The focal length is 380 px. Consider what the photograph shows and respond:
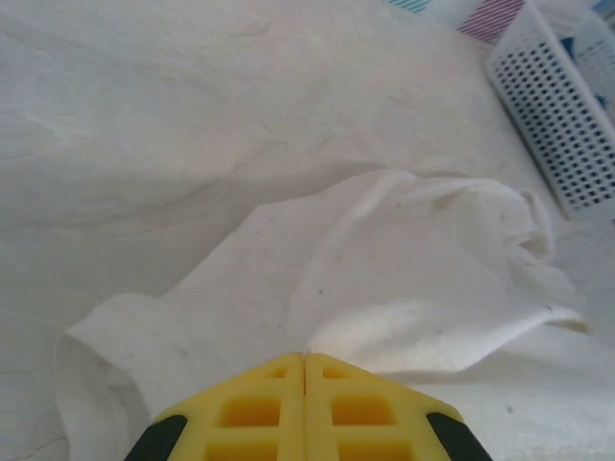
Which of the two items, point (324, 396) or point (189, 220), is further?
point (189, 220)

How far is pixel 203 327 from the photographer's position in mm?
230

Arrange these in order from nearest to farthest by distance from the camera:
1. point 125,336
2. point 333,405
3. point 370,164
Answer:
point 333,405
point 125,336
point 370,164

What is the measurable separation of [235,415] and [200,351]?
15.8 centimetres

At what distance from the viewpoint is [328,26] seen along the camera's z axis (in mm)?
434

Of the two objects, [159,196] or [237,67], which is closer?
[159,196]

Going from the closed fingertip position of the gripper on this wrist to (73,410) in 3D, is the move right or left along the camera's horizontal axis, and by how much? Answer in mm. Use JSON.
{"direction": "left", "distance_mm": 118}

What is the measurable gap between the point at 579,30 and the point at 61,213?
0.80 metres

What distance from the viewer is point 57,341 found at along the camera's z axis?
0.662 feet

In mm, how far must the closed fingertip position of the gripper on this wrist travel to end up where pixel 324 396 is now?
24

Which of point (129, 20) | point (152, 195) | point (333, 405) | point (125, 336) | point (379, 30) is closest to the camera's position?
point (333, 405)

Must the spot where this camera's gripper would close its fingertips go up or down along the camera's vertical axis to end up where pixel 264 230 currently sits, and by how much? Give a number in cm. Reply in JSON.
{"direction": "up", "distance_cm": 3.6}

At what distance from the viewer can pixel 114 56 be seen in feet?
0.94

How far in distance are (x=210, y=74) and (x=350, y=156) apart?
146mm

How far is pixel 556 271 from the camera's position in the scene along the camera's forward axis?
0.43m

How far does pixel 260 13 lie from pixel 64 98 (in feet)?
0.73

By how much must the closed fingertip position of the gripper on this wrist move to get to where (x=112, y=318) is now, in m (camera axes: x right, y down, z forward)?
(-0.108, 0.014, 0.119)

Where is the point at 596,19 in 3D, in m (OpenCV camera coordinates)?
(0.479, -0.346, 0.611)

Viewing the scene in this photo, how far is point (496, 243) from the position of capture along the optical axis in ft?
1.20

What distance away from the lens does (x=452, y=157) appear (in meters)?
0.45

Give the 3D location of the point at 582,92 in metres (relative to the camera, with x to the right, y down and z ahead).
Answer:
(0.337, -0.167, 0.448)

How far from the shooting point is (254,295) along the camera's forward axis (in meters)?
0.25

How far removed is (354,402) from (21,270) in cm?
21.4

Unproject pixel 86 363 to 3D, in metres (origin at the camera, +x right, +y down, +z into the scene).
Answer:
(-0.117, 0.072, 0.203)

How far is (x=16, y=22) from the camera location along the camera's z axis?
0.857ft

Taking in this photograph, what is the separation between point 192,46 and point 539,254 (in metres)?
0.40

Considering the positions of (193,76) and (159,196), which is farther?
(193,76)
